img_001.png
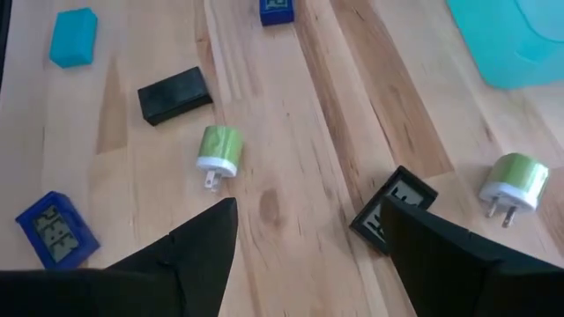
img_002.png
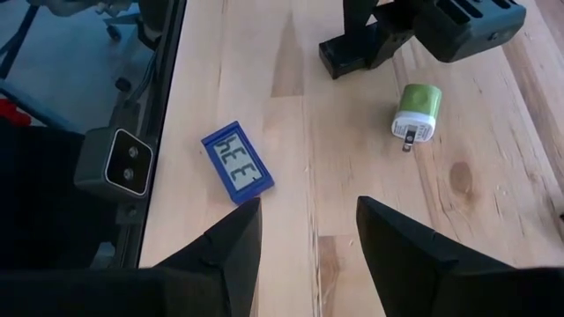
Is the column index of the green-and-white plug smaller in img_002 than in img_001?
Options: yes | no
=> no
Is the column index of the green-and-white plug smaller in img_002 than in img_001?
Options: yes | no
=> no
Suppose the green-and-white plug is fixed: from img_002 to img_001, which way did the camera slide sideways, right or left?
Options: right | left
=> right
